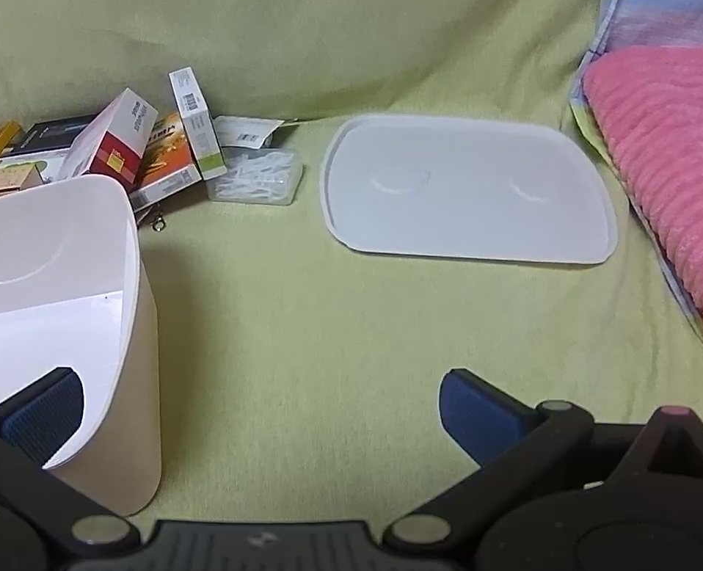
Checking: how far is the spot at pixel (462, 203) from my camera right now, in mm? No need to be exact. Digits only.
502
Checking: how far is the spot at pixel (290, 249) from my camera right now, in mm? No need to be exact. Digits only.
464
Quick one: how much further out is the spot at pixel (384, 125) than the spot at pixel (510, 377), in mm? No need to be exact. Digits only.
213
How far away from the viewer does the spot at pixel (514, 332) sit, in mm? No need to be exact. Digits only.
404
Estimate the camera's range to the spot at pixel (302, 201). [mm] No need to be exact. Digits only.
507
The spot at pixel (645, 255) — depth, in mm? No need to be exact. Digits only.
458
